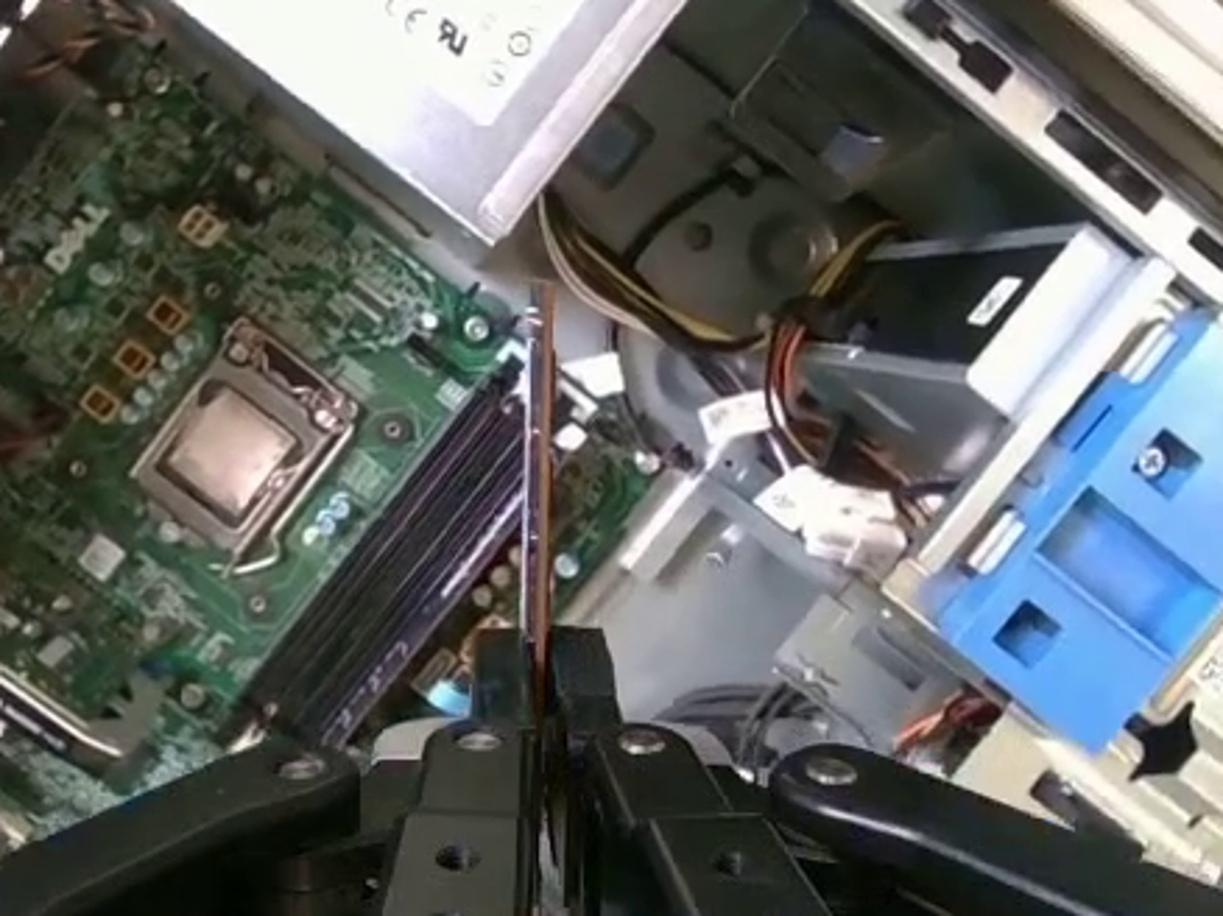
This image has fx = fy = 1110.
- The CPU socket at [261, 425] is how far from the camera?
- About 14.3 in from the camera.
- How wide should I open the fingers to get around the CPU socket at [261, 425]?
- Best guess: 1.9 in.
